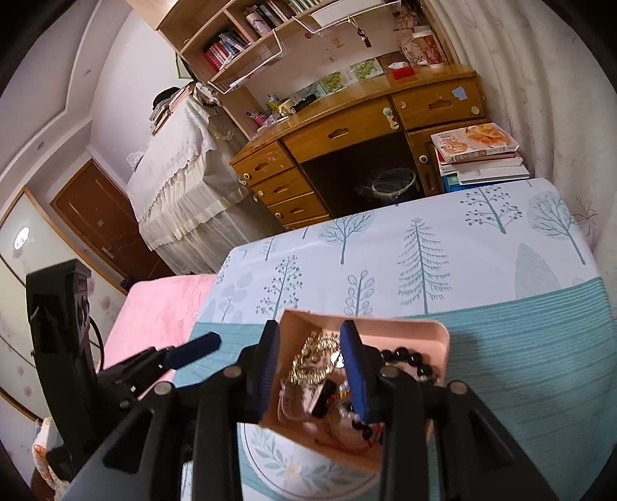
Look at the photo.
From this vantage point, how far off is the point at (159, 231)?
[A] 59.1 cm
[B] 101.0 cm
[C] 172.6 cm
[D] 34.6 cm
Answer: C
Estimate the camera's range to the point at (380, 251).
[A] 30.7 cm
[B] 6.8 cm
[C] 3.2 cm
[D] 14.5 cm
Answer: A
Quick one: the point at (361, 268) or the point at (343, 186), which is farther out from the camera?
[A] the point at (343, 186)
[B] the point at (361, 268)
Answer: A
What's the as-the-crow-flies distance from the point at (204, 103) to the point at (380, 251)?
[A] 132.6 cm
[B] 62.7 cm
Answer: A
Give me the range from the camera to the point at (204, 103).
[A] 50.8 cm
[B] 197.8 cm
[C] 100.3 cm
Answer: C
